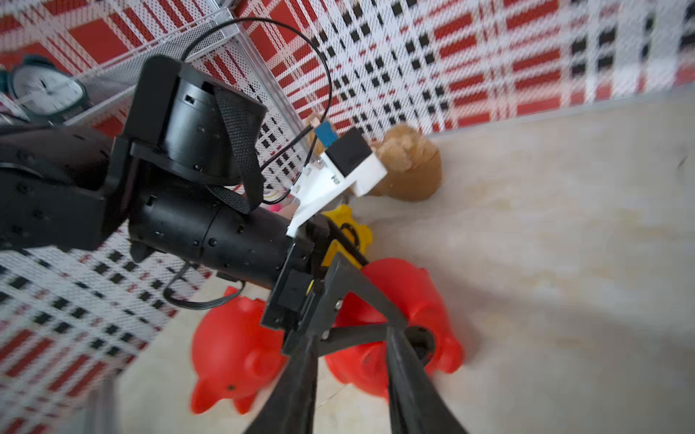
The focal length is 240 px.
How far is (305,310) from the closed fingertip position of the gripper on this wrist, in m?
0.08

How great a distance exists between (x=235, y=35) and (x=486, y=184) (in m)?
0.74

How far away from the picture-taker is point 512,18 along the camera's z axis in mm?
400

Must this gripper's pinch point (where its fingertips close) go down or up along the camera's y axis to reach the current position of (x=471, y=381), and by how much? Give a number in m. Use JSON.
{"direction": "down", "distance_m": 0.088}

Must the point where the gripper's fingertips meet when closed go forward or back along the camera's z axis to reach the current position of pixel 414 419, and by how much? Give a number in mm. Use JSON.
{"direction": "back", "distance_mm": 33}

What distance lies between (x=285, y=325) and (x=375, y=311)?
67mm

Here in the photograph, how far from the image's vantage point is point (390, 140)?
0.39 metres

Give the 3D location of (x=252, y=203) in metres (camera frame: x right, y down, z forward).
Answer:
(-0.074, -0.007, 0.186)

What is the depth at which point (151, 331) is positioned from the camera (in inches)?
23.24

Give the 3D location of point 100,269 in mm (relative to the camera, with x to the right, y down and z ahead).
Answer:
(-537, 113, 522)

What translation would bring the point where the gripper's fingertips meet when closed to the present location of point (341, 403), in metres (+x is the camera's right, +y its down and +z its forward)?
(-0.009, 0.137, 0.161)

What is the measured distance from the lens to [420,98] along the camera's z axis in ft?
1.87

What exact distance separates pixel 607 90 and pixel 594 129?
12.8 cm

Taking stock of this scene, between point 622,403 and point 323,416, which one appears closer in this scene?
point 622,403

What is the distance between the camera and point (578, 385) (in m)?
0.18

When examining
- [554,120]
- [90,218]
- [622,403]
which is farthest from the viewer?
[554,120]

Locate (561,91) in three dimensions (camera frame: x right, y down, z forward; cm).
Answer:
(37.8, -20.2, 43.3)

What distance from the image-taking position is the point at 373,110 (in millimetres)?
653

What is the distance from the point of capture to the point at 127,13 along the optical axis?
537 millimetres

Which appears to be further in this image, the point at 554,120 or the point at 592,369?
the point at 554,120

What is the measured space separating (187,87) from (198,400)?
288mm

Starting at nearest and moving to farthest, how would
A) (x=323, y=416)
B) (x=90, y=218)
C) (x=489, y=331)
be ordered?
(x=90, y=218) < (x=489, y=331) < (x=323, y=416)

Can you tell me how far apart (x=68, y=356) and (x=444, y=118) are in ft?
3.07

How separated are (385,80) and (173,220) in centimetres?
55.0

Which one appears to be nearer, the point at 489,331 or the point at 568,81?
the point at 489,331

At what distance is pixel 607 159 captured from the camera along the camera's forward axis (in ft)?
0.98

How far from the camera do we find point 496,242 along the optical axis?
0.29 meters
